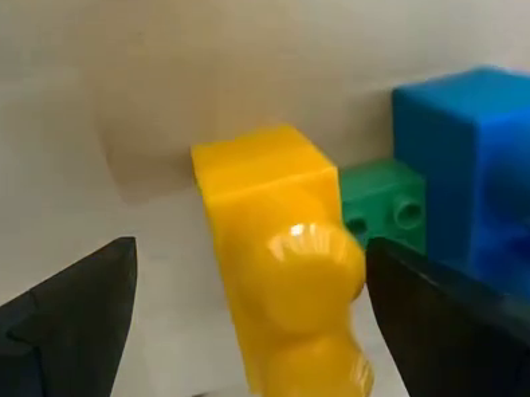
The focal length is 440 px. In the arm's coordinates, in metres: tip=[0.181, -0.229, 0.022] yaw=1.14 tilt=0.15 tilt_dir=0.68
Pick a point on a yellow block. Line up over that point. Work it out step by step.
Yellow block: pixel (277, 272)
Where the gripper would land: (256, 259)
Offset right in the image ≈ 0.000 m
Offset up in the image ≈ 0.009 m (measured in the arm's xy plane; from this camera angle, the point appears below the landing spot)
Image right, in the arm's axes = (cos(yaw), sin(yaw)) = (cos(1.14), sin(1.14)) = (0.418, 0.909)
Image up, in the arm's axes = (-sin(yaw), cos(yaw)) = (-0.909, 0.418)
Move = offset right × image right + offset up × image up = 0.000 × (0.418, 0.909) + 0.009 × (-0.909, 0.418) = (-0.008, 0.004) m
Goal = tip + move = (0.181, -0.229) + (-0.008, 0.004) = (0.173, -0.225) m
Length of the move = √((-0.008)² + 0.004²) = 0.009 m
Lined up to begin with (within 0.02 m)? 0.009 < 0.02, so yes
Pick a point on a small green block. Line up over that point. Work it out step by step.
Small green block: pixel (383, 204)
Where the gripper would land: (256, 259)
Offset right in the image ≈ 0.040 m
Offset up in the image ≈ 0.006 m
Image right, in the arm's axes = (cos(yaw), sin(yaw)) = (cos(1.14), sin(1.14)) = (0.418, 0.909)
Image up, in the arm's axes = (-sin(yaw), cos(yaw)) = (-0.909, 0.418)
Move = offset right × image right + offset up × image up = 0.040 × (0.418, 0.909) + 0.006 × (-0.909, 0.418) = (0.011, 0.039) m
Goal = tip + move = (0.181, -0.229) + (0.011, 0.039) = (0.192, -0.190) m
Length of the move = √(0.011² + 0.039²) = 0.041 m
Lined up to begin with (within 0.02 m)? 0.041 ≥ 0.02, so no
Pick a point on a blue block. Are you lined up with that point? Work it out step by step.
Blue block: pixel (494, 168)
Where the gripper would land: (256, 259)
Offset right in the image ≈ 0.056 m
Offset up in the image ≈ 0.024 m
Image right, in the arm's axes = (cos(yaw), sin(yaw)) = (cos(1.14), sin(1.14)) = (0.418, 0.909)
Image up, in the arm's axes = (-sin(yaw), cos(yaw)) = (-0.909, 0.418)
Move = offset right × image right + offset up × image up = 0.056 × (0.418, 0.909) + 0.024 × (-0.909, 0.418) = (0.002, 0.061) m
Goal = tip + move = (0.181, -0.229) + (0.002, 0.061) = (0.183, -0.168) m
Length of the move = √(0.002² + 0.061²) = 0.061 m
Lined up (within 0.02 m)? 0.061 ≥ 0.02, so no
